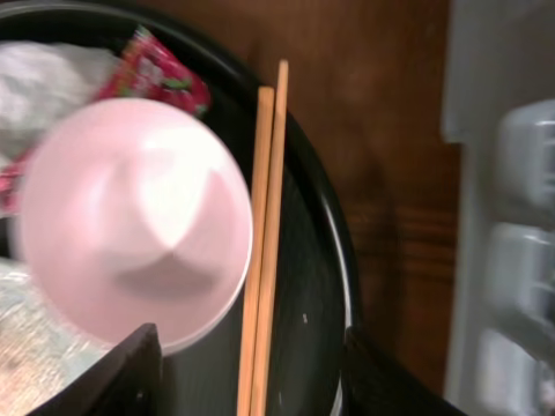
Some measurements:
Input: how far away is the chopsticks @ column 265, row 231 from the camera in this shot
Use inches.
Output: Roughly 7.4 in
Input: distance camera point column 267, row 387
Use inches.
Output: Roughly 8.4 in
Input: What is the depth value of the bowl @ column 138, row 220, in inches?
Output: Roughly 8.5 in
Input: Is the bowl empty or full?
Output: Empty
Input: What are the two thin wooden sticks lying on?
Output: A round black tray
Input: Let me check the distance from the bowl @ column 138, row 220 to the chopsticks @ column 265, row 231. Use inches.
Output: Roughly 3.2 in
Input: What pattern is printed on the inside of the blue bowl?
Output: The bowl is pink rather than blue, and its inside is plain.
